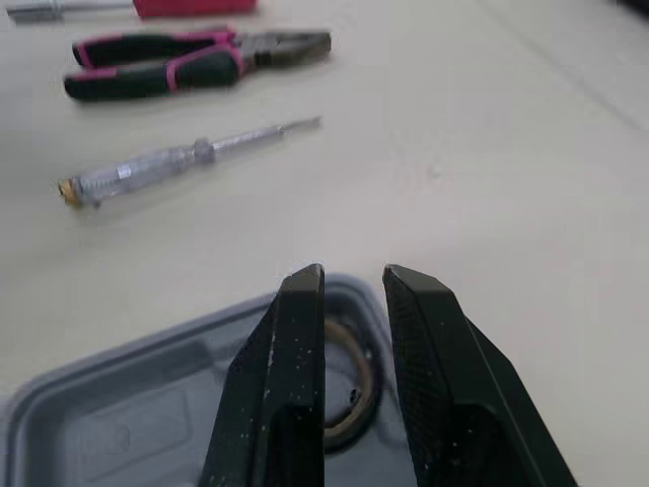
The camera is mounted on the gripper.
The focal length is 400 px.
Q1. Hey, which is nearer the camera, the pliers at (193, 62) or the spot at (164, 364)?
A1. spot at (164, 364)

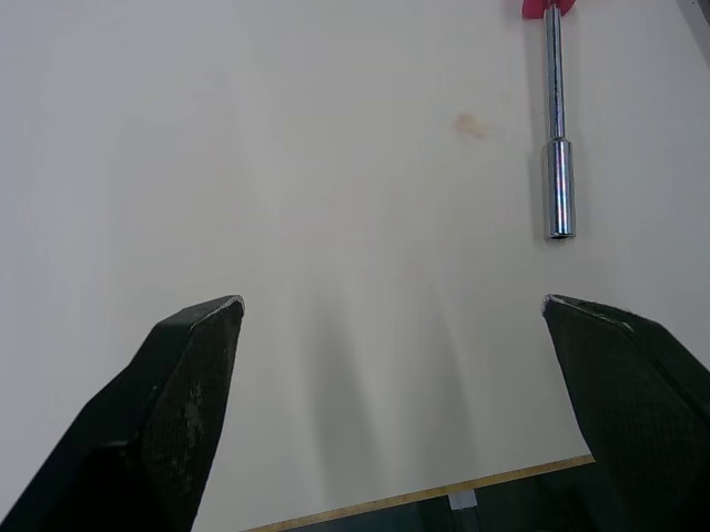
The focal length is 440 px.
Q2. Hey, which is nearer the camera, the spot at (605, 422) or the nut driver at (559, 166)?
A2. spot at (605, 422)

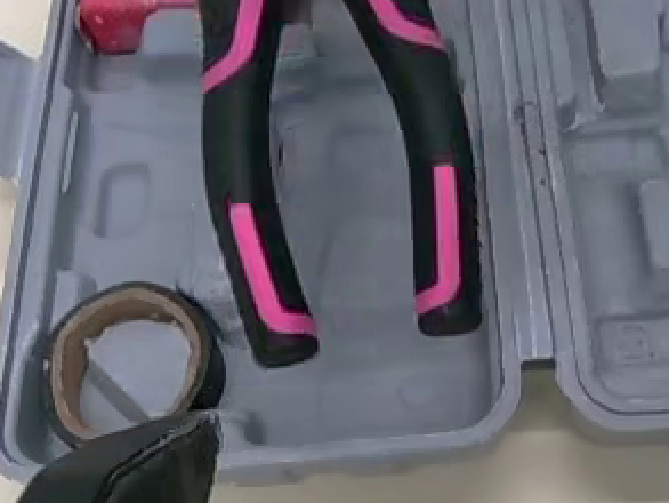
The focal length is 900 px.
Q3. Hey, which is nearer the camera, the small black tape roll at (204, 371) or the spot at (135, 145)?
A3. small black tape roll at (204, 371)

